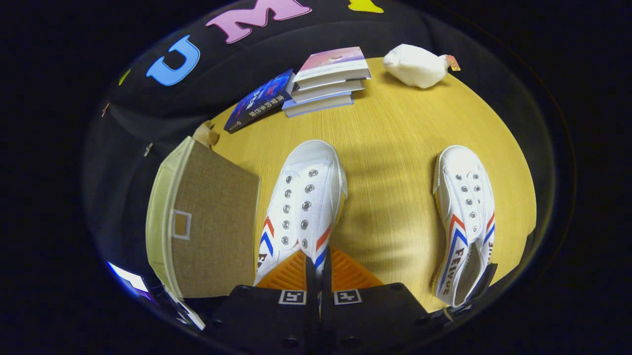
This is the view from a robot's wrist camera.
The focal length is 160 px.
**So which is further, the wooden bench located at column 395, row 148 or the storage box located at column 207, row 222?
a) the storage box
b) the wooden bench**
b

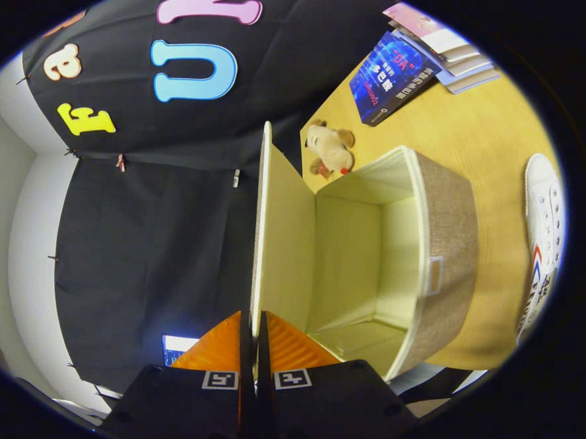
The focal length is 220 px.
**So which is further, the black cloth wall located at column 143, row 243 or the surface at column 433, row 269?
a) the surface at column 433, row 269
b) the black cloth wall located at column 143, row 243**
b

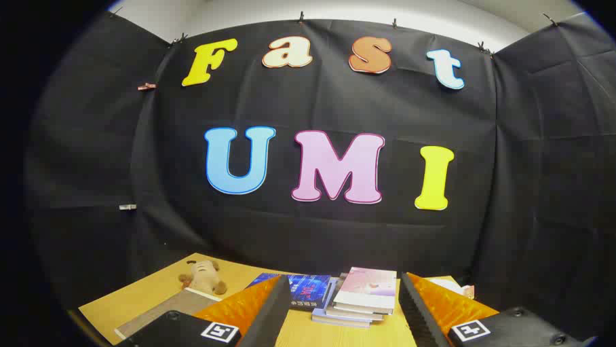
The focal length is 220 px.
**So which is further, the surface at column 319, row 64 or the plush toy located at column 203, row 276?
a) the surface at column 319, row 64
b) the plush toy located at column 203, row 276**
a

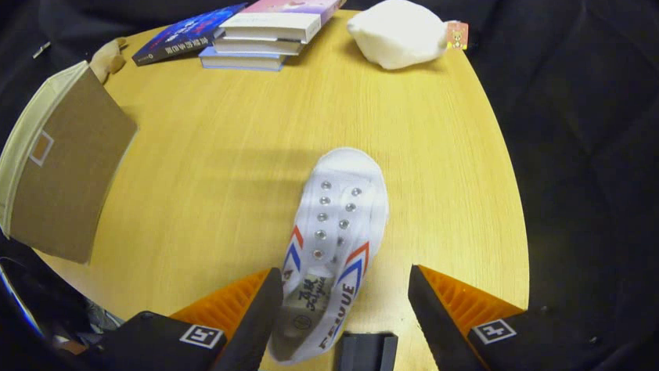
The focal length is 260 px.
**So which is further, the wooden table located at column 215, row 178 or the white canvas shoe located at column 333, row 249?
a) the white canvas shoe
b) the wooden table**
b

